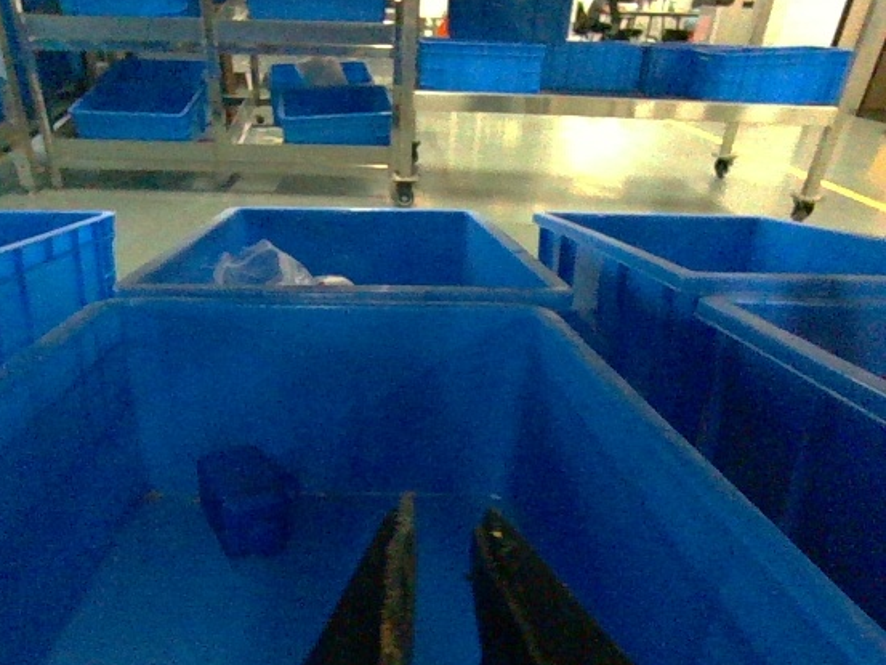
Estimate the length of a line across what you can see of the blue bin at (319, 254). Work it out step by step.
Physical size ≈ 34.1 cm
Opposite edges: (173, 250), (535, 260)
Apparent size = √((535 − 173)² + (260 − 250)²) = 362 px
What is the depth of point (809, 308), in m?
0.486
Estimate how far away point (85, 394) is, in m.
0.404
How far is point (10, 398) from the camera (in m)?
0.319
